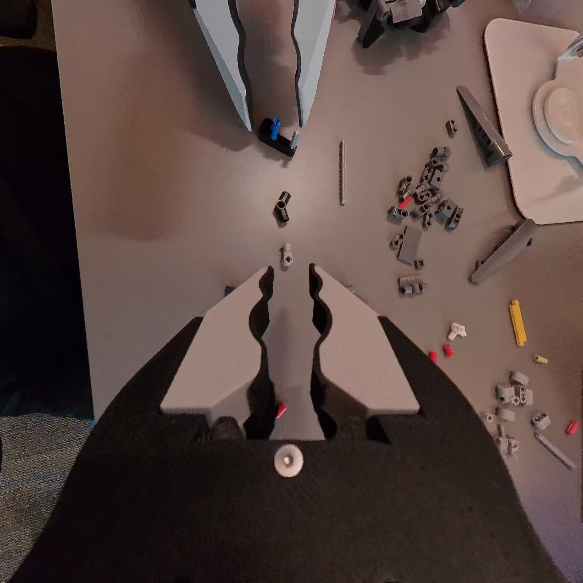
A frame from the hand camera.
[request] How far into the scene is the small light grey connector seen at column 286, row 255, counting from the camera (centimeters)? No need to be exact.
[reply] 18 cm.
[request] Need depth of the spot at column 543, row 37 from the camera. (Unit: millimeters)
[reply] 278 mm.
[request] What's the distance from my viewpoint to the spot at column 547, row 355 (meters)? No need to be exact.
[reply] 0.25 m.
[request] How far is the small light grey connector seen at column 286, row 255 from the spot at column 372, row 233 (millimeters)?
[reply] 83 mm.
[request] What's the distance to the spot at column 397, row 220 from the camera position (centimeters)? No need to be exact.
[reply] 22 cm.
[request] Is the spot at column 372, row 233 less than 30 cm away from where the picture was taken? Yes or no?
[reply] Yes.
